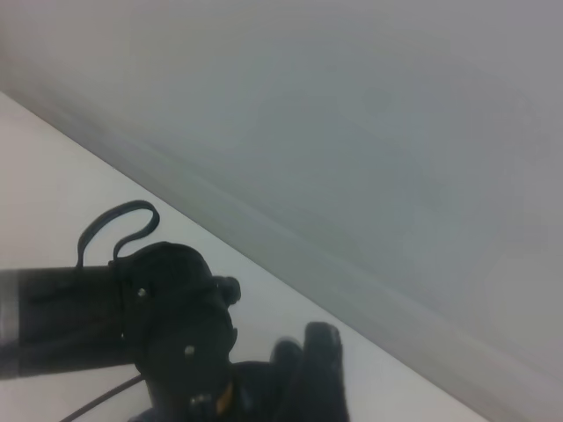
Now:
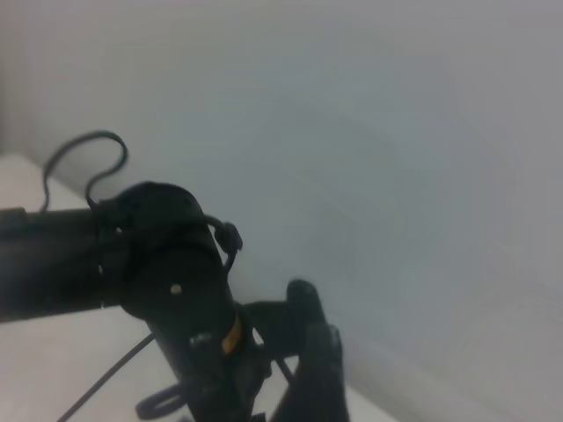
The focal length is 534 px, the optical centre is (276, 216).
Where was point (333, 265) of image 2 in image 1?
[331, 206]
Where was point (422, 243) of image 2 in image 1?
[429, 180]
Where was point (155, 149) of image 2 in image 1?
[134, 79]
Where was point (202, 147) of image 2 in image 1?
[185, 75]
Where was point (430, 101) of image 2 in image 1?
[444, 13]
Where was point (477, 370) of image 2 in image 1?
[484, 315]
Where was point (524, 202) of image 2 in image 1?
[548, 132]
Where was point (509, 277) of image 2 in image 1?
[526, 217]
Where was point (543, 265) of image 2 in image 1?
out of view
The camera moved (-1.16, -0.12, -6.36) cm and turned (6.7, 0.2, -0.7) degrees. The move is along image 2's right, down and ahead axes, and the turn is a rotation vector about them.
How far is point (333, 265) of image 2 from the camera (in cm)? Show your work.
In image 1: (331, 206)
Lens distortion: small
Without the rotation = (331, 206) rotated by (-6.7, -0.2, 0.7) degrees = (329, 269)
Shift in x = 329 - 333 = -4 px, too small to triangulate
Depth ≈ 75.5 cm
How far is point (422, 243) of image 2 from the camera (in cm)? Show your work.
In image 1: (429, 180)
Lens distortion: small
Without the rotation = (429, 180) rotated by (-6.7, -0.2, 0.7) degrees = (427, 244)
Shift in x = 427 - 422 = 5 px, too small to triangulate
Depth ≈ 64.7 cm
